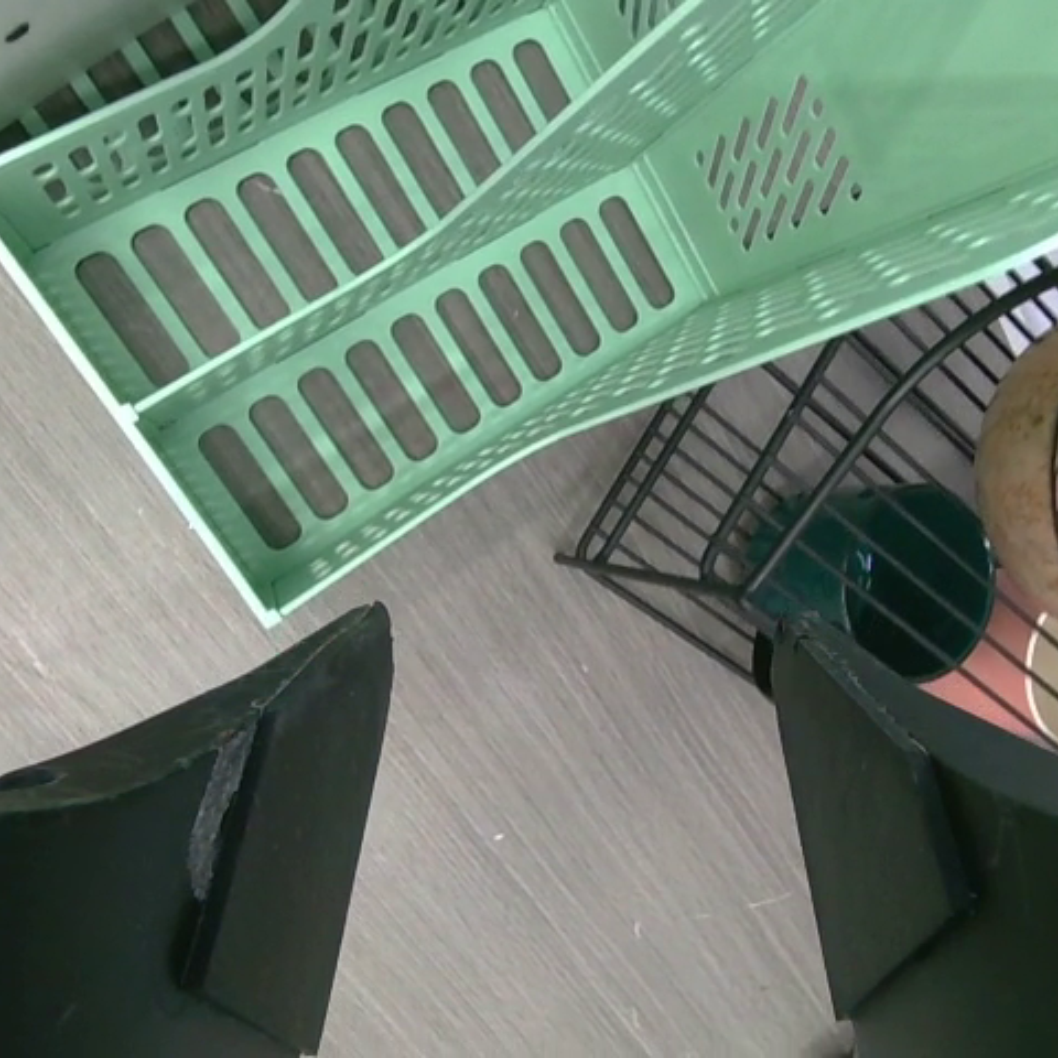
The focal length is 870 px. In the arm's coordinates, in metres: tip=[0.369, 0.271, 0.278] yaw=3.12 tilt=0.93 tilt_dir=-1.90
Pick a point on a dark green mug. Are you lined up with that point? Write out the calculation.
Dark green mug: at (904, 583)
Spot straight below the gripper: (369, 564)
Gap right in the picture ≈ 0.245 m
Gap up in the picture ≈ -0.008 m
Picture right, in the arm's axes = (cos(yaw), sin(yaw)) = (cos(3.12), sin(3.12)) = (-1.000, 0.022)
Picture up, in the arm's axes = (-sin(yaw), cos(yaw)) = (-0.022, -1.000)
Move = gap right × picture right + gap up × picture up = 0.245 × (-1.000, 0.022) + (-0.008) × (-0.022, -1.000) = (-0.245, 0.013) m
Target = tip + move = (0.369, 0.271) + (-0.245, 0.013) = (0.124, 0.284) m
Length of the move = √((-0.245)² + 0.013²) = 0.245 m
Lined up (within 0.02 m)? 0.245 ≥ 0.02, so no
